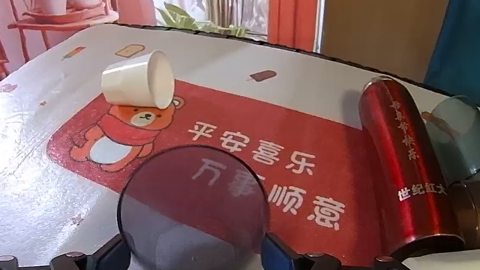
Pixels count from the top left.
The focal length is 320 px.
**What's the straight distance from the teal cup at (465, 135) over to the white cup at (138, 80)?
[A] 1272 millimetres
[B] 524 millimetres
[C] 816 millimetres
[D] 336 millimetres**
D

**Report the longest visible dimension of the white cup at (138, 80).
[A] 250 millimetres
[B] 147 millimetres
[C] 86 millimetres**
C

**Say which is more distant from the camera: the white cup at (138, 80) or the red bottle at (406, 165).
[A] the white cup
[B] the red bottle**
A

